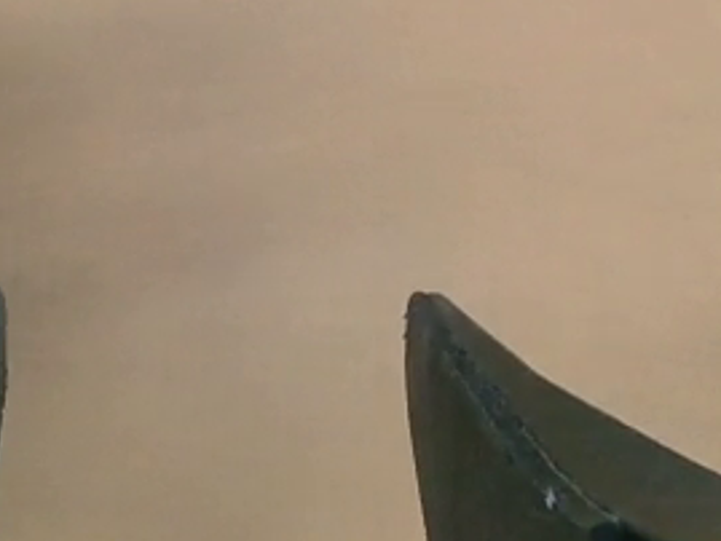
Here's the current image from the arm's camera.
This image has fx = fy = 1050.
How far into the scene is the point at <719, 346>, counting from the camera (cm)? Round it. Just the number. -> 32
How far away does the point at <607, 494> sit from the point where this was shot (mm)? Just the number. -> 82
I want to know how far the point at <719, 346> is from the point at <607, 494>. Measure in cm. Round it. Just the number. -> 25
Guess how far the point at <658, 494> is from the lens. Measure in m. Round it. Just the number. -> 0.08
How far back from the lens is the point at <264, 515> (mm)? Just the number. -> 253
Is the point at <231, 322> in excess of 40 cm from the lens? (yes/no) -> no
